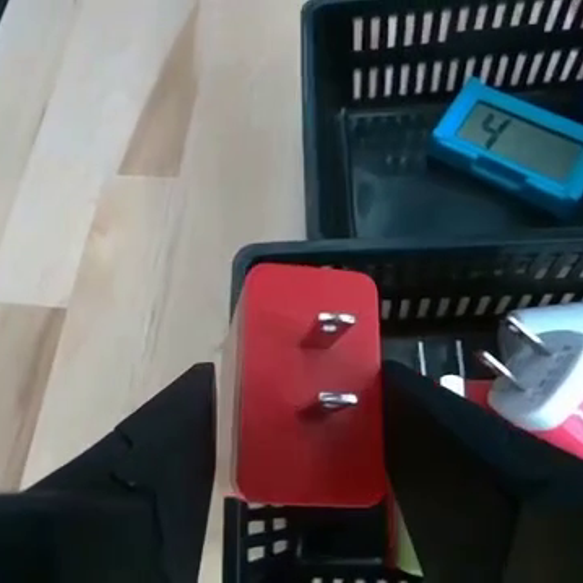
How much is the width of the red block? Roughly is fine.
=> 3 cm
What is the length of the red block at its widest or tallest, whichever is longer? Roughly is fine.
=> 5 cm
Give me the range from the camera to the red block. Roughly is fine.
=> 10 cm
